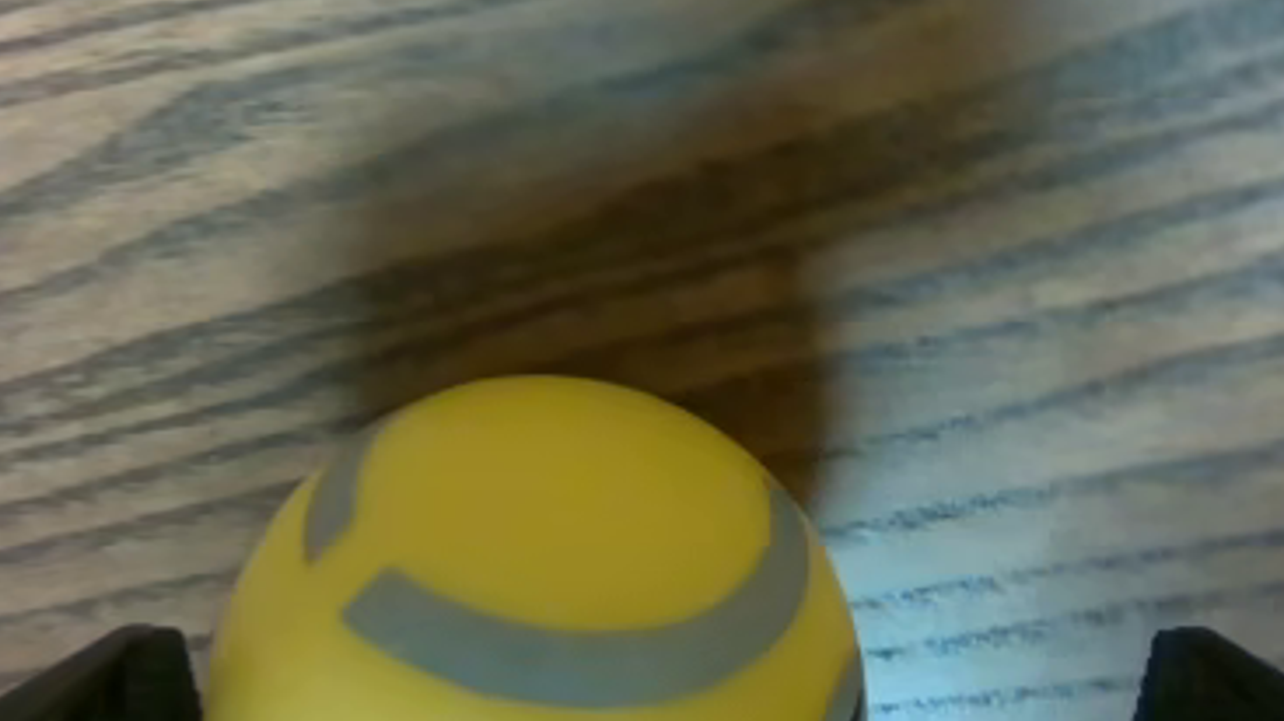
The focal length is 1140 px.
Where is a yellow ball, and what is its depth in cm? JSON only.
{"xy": [537, 705], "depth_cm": 7.9}
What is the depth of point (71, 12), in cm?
12.6
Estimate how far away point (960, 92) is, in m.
0.11
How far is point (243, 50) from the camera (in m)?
0.12
